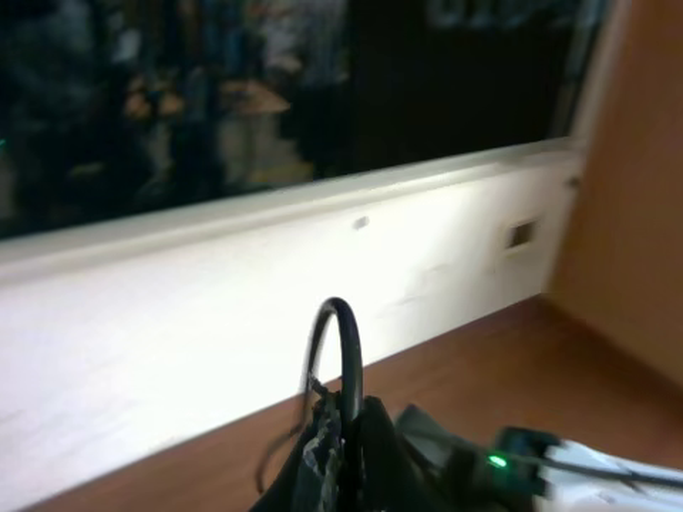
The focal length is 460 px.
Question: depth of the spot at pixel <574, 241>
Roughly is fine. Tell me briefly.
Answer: 43 inches.

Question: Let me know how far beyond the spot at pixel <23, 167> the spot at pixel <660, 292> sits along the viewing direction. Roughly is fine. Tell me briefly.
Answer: Depth difference is 16 inches.

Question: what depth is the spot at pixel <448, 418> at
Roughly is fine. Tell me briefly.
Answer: Maybe 33 inches.

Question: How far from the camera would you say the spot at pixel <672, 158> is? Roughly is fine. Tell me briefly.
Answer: Depth: 34 inches.

